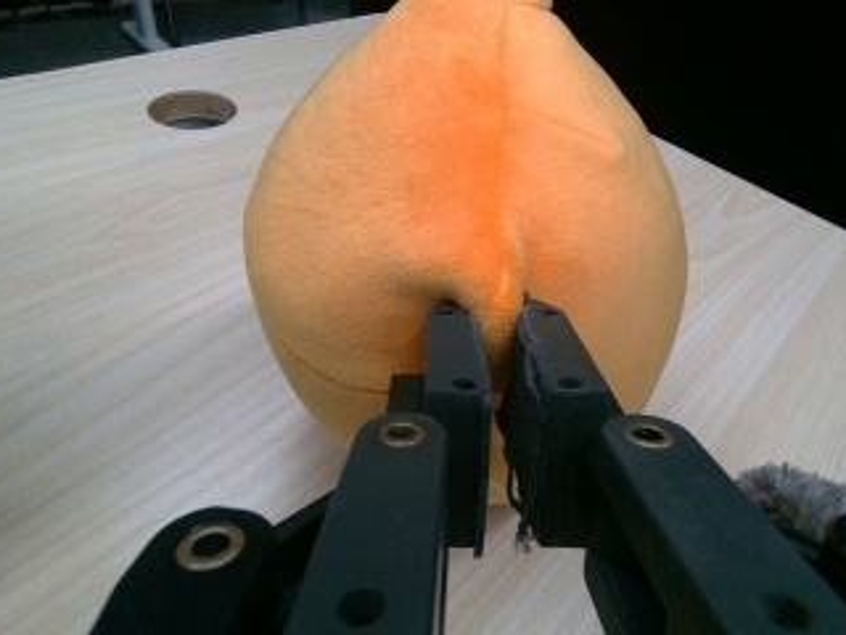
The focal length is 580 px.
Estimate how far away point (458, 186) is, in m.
0.105
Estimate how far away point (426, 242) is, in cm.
10.0
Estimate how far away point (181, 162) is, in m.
0.300
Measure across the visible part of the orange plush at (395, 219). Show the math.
Physical span ≈ 9.4 cm
Endpoints: (247, 237), (669, 187)
Apparent span = √((669 - 247)² + (237 - 187)²) = 425 px
